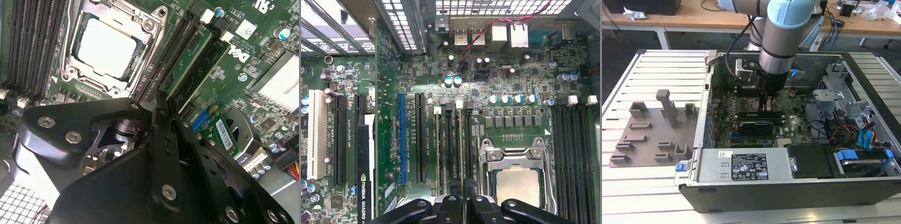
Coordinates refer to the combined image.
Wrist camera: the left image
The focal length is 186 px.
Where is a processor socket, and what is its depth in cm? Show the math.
Position in the image: (109, 43)
Opposite edges: (74, 30), (152, 56)
Size in the image = √((152 − 74)² + (56 − 30)²) = 82 px
Real size ≈ 6.9 cm
Distance from the camera = focal length × real size / size in the image = 186 × 6.9 / 82 = 15.7 cm
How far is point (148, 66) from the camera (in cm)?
17.0
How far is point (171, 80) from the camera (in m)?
0.16
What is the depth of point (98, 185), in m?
0.06
